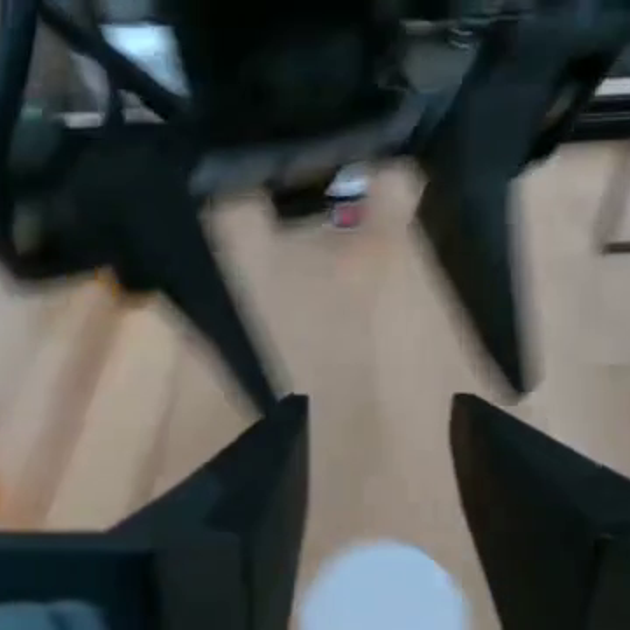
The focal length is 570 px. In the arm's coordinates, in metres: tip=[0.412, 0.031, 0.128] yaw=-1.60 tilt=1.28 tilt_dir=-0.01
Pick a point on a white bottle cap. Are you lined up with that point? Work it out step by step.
White bottle cap: at (385, 592)
Spot straight below the gripper: (382, 600)
Offset right in the picture ~ 0.001 m
Offset up in the picture ~ 0.002 m
Picture right, in the arm's axes = (cos(yaw), sin(yaw)) = (cos(-1.60), sin(-1.60)) = (-0.029, -1.000)
Picture up, in the arm's axes = (-sin(yaw), cos(yaw)) = (1.000, -0.029)
Move = offset right * picture right + offset up * picture up = 0.001 * (-0.029, -1.000) + 0.002 * (1.000, -0.029) = (0.002, -0.001) m
Goal = tip + move = (0.412, 0.031) + (0.002, -0.001) = (0.414, 0.030) m
Length of the move = sqrt(0.002**2 + (-0.001)**2) = 0.002 m
Lined up (within 0.02 m)? 0.002 < 0.02, so yes
